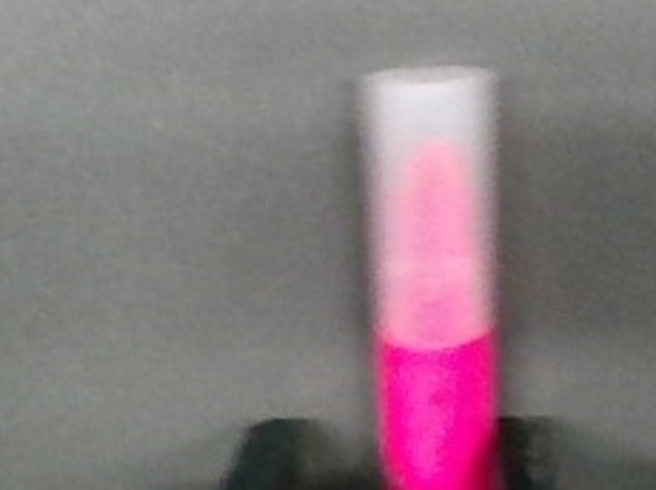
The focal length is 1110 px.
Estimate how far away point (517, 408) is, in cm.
15.8
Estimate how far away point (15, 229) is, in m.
0.150
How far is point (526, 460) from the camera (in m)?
0.147
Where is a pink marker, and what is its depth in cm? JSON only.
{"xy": [432, 166], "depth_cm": 13.6}
